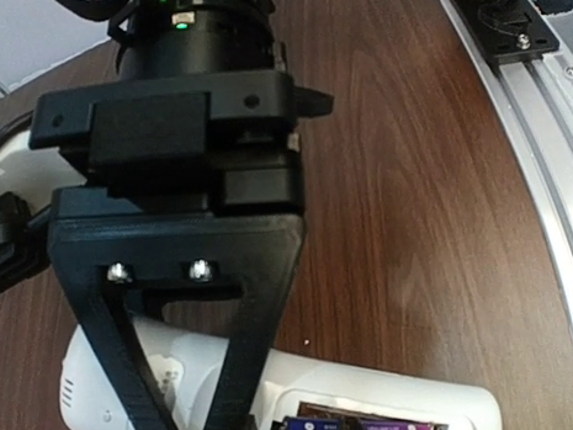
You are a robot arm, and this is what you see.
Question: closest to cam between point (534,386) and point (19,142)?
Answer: point (19,142)

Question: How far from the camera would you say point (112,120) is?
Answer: 84 mm

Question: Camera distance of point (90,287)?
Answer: 94 mm

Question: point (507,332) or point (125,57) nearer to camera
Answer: point (125,57)

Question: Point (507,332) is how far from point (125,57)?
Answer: 227 mm

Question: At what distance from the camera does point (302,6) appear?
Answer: 406 mm

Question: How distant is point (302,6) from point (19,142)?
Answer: 371 mm

